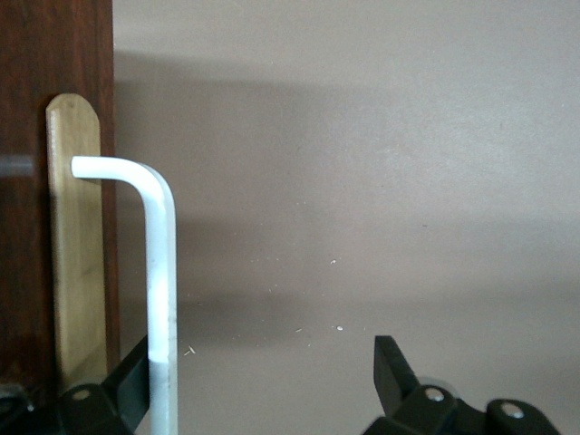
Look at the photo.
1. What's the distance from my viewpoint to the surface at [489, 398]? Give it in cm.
28.8
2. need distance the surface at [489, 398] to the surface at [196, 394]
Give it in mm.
242
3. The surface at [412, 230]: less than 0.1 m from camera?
no
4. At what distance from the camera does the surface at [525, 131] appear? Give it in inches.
10.5
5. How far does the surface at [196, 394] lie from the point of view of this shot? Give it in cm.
28.6
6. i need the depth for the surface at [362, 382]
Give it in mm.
286
